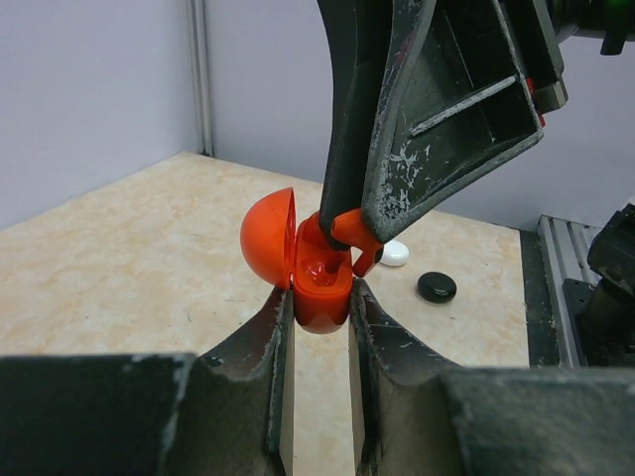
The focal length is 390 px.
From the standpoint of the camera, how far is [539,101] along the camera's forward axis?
142 millimetres

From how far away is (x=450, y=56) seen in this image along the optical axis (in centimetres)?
13.5

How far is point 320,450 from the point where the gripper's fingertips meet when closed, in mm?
227

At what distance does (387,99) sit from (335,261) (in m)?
0.056

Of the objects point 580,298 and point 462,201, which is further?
point 462,201

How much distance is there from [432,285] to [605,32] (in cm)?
32.8

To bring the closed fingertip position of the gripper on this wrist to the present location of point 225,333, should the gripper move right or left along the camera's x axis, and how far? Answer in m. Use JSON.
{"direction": "left", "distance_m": 0.105}

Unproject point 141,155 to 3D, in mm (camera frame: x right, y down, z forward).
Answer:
(-354, -163, 752)

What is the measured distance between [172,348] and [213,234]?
221 mm

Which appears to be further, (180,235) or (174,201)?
(174,201)

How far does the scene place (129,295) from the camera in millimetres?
453

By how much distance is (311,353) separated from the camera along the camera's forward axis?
15.80 inches

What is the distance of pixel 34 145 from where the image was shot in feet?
1.835

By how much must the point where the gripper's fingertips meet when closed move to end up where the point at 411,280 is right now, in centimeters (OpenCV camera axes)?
(11.8, 3.7, 37.2)

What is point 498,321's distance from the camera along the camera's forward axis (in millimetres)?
464

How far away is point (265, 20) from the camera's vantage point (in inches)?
28.86

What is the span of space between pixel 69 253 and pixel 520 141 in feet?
1.827

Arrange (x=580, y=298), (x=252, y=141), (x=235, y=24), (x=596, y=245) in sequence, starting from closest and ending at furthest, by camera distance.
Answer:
(x=596, y=245) < (x=580, y=298) < (x=235, y=24) < (x=252, y=141)

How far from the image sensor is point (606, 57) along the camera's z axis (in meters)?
0.572

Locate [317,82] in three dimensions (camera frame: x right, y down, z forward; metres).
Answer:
(-0.011, -0.303, 0.753)

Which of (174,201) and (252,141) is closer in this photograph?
(174,201)

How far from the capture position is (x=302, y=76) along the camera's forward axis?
759 millimetres

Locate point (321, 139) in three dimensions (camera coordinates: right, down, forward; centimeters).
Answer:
(-0.1, -20.6, 80.3)

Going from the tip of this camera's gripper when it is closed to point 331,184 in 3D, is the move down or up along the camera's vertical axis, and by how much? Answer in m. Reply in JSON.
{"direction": "up", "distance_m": 0.037}

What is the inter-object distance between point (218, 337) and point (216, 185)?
0.384 m

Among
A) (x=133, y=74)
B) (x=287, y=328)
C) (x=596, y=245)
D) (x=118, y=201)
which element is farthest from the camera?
(x=133, y=74)

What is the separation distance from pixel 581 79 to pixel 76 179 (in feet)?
2.705
